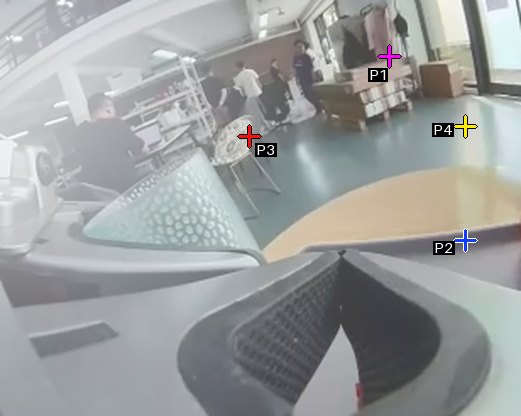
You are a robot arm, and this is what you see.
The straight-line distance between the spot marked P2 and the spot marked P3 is 1.84 m.
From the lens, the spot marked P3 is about 1.96 m away.
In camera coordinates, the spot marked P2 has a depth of 0.25 m.
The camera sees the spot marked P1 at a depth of 2.55 m.
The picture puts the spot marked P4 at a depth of 1.69 m.
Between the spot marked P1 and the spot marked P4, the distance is 1.53 m.
